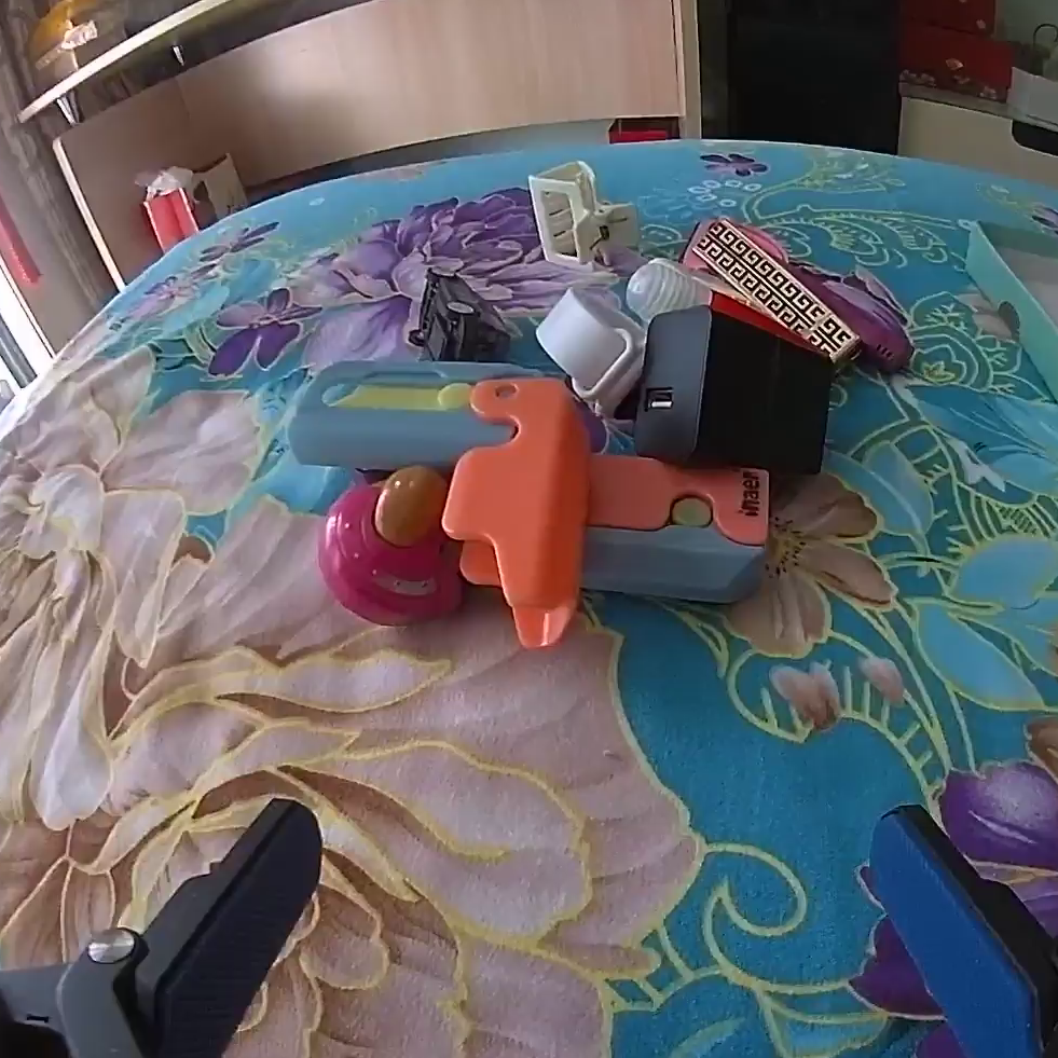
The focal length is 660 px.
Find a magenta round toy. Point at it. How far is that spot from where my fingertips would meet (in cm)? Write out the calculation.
Where the fingertips would meet: at (590, 784), depth ≈ 13.1 cm
Magenta round toy: at (390, 564), depth ≈ 15.4 cm
Ahead = object depth - fingertip depth = 15.4 - 13.1 = 2.3 cm
Right of the fingertips ≈ -4.8 cm
Down from the fingertips ≈ -4.6 cm
Straight-line distance = √(ahead² + right² + down²) = √(2.3² + (-4.8)² + (-4.6)²) = 7.0 cm
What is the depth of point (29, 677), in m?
0.180
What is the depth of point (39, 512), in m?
0.227
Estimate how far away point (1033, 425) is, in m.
0.202
